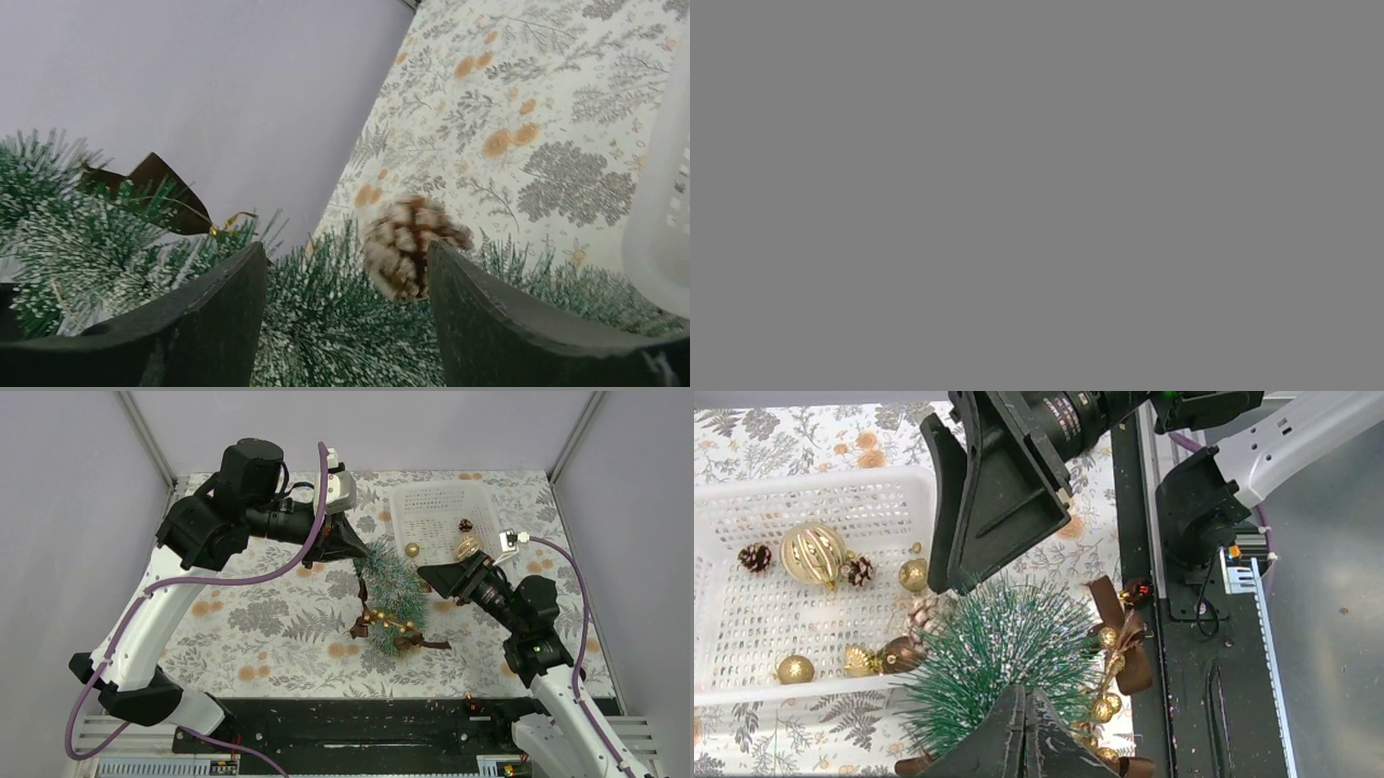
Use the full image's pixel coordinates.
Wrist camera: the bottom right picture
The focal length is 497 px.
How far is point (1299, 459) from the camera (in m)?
0.458
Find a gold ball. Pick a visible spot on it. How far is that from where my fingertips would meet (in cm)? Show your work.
Where the fingertips would meet: at (1023, 699), depth ≈ 14.9 cm
Gold ball: at (813, 553), depth ≈ 57.1 cm
Forward = object depth − fingertip depth = 57.1 − 14.9 = 42.2 cm
Right of the fingertips ≈ -25.0 cm
Down from the fingertips ≈ -11.5 cm
Distance = √(forward² + right² + down²) = √(42.2² + (-25.0)² + (-11.5)²) = 50.4 cm
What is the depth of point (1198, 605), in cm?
59.5
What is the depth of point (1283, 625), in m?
0.595
